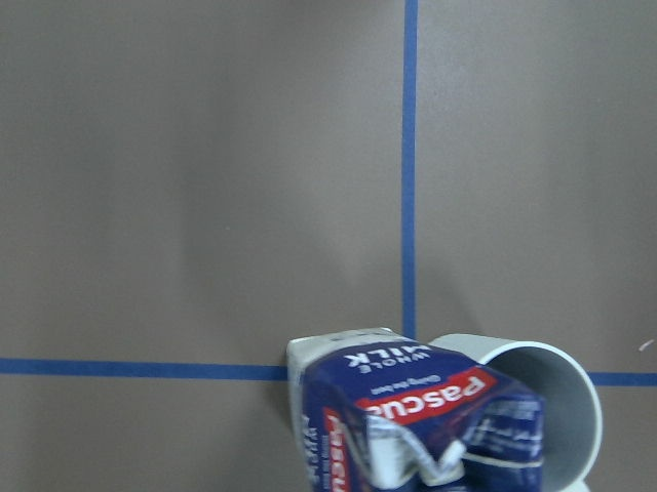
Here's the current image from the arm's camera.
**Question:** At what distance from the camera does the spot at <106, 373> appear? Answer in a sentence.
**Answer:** The picture puts the spot at <106, 373> at a depth of 31.4 cm.

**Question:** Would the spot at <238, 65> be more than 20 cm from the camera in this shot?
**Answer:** yes

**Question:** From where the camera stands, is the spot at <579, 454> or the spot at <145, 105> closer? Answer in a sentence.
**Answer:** In the depth comparison of the spot at <579, 454> and the spot at <145, 105>, the closer one is the spot at <579, 454>.

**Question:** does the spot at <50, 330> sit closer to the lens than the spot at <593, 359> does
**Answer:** yes

